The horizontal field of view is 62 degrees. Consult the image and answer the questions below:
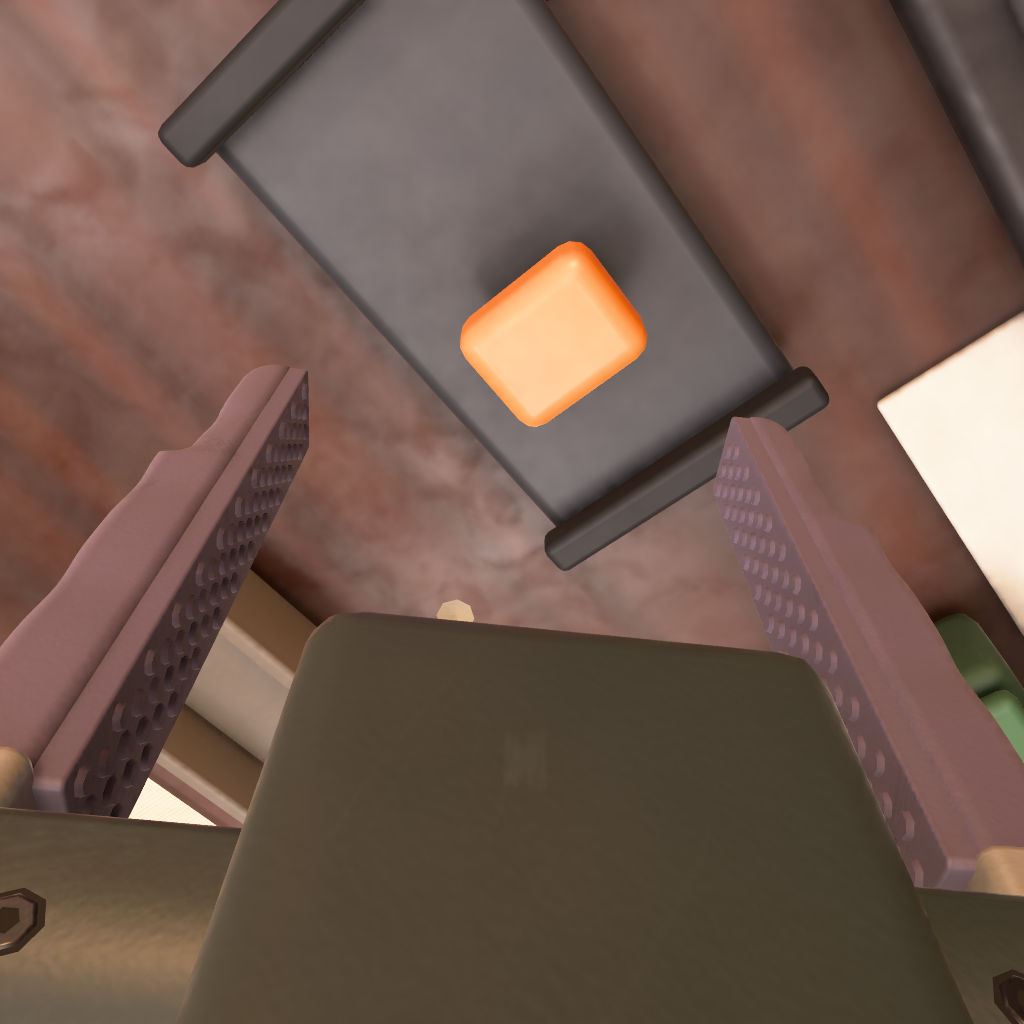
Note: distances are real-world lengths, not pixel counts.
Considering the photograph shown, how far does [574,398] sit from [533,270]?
4.5cm

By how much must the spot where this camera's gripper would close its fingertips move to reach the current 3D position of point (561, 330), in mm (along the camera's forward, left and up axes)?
(116, -15, 44)

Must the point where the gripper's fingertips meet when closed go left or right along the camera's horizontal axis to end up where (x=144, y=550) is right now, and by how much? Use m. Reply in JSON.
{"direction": "left", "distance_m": 0.046}

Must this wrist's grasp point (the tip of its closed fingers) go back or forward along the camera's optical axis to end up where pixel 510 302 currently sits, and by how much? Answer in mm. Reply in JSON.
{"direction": "forward", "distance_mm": 115}

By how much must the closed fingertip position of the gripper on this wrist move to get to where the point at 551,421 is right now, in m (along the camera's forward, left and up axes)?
(0.181, -0.015, 0.021)

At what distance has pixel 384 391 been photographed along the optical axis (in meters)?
0.379

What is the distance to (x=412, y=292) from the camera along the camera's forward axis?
1.059 ft

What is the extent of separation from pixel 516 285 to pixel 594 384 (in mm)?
43

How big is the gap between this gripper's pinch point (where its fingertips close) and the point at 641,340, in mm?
134

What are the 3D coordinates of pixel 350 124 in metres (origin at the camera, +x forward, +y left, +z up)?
(0.293, 0.055, 0.133)

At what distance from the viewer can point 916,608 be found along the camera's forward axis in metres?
0.114

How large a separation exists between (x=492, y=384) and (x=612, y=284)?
0.052 meters

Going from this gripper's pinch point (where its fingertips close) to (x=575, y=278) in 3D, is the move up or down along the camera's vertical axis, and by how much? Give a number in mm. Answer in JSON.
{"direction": "up", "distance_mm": 59}

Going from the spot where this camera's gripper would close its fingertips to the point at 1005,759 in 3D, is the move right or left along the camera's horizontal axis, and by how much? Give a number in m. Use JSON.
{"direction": "right", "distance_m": 0.052}

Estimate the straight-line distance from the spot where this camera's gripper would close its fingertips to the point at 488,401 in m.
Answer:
0.180

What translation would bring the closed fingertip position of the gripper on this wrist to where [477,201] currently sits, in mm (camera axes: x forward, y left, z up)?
(138, 13, 95)

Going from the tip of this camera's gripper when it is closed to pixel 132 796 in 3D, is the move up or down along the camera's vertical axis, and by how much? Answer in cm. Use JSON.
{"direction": "down", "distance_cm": 4.7}

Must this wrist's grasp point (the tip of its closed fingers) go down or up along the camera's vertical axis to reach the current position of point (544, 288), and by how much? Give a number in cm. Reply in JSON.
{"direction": "up", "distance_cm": 5.7}

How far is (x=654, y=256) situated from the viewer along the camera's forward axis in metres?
0.314

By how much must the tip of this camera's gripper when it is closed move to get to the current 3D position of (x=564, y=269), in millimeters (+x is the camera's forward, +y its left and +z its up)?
(107, -16, 62)
